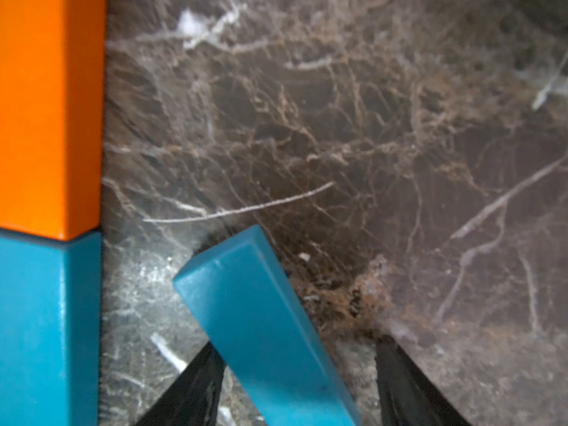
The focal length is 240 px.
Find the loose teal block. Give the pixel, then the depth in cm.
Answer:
(255, 316), 7.4 cm

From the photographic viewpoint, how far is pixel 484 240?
0.276 ft

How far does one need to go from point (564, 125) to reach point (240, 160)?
108 millimetres

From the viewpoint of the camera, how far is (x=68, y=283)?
77 millimetres

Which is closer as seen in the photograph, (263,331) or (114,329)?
(263,331)

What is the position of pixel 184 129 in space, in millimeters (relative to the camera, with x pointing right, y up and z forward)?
(-31, 25, 78)

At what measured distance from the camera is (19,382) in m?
0.09

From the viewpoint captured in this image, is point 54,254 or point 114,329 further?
point 114,329

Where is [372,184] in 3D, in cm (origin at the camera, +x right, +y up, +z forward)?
(3.1, 0.9, 8.0)

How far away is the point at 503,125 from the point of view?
0.07 m

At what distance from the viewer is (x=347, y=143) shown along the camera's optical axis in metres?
0.08

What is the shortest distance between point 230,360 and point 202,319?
0.02m

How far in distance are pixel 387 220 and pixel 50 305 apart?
111 mm

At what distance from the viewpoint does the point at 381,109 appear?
0.07 m

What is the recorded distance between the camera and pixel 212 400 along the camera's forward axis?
0.279 feet

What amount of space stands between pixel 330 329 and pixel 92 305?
0.287ft

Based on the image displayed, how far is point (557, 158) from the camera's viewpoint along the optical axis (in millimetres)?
76
